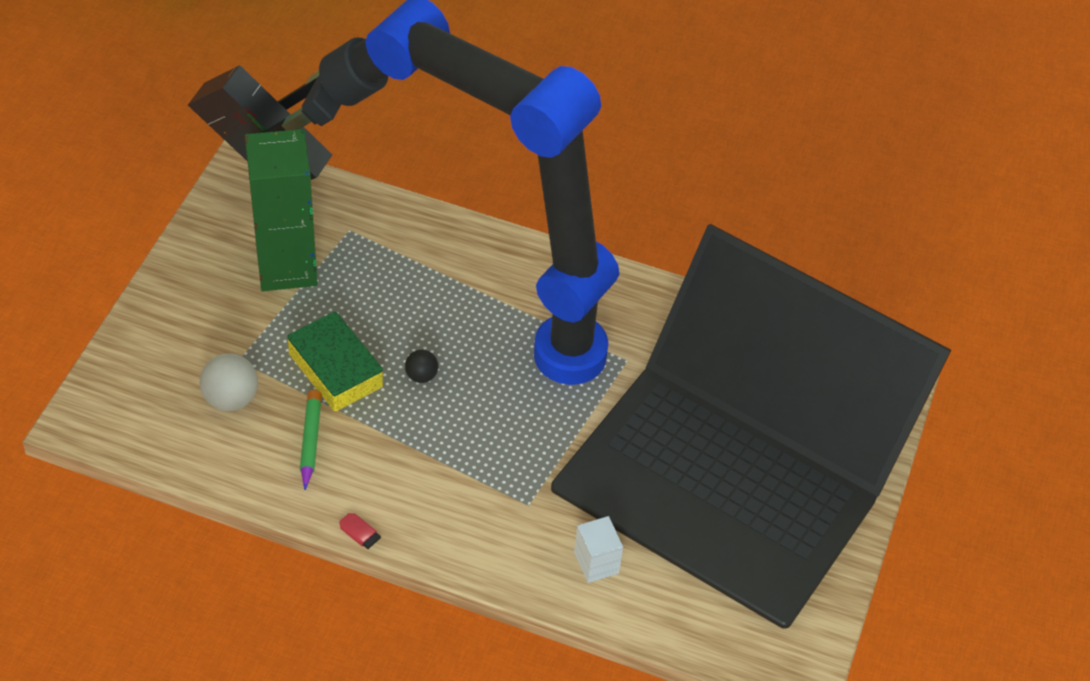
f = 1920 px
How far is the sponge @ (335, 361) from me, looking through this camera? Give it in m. 2.24
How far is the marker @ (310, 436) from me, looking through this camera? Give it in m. 2.20
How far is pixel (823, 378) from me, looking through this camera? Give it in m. 2.20
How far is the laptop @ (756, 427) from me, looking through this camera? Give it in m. 2.24
